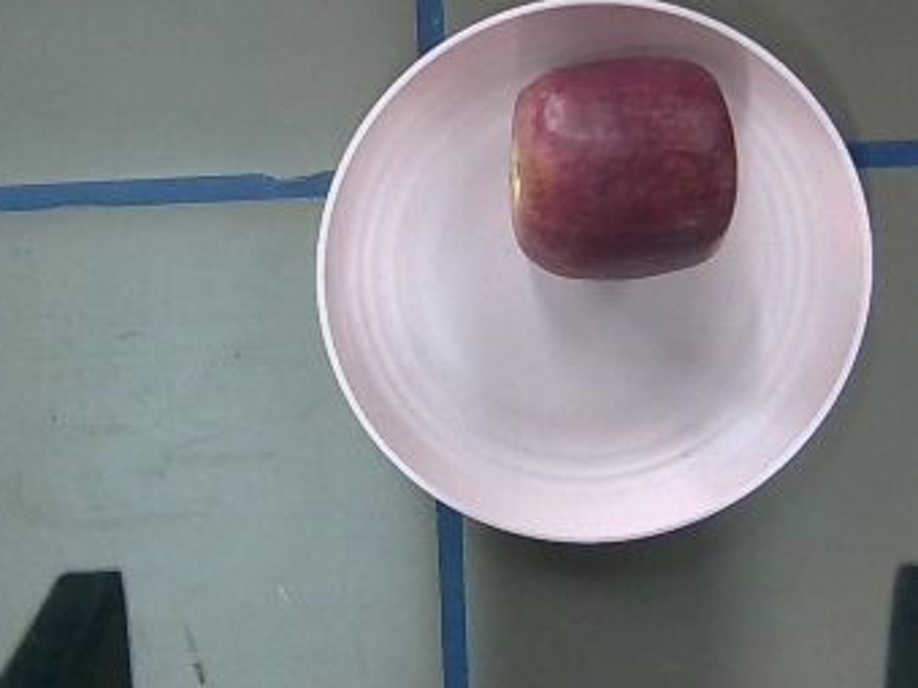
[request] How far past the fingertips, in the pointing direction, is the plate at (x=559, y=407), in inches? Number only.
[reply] 12.3
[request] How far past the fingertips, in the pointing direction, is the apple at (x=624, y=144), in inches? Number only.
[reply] 9.4
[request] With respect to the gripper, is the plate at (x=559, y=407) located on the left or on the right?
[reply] right
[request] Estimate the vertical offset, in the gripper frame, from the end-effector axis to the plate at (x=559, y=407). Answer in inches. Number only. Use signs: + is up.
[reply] -2.7
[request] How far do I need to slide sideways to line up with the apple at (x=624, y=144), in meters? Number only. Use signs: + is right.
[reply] +0.047
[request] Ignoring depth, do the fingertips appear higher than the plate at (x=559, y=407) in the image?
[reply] no
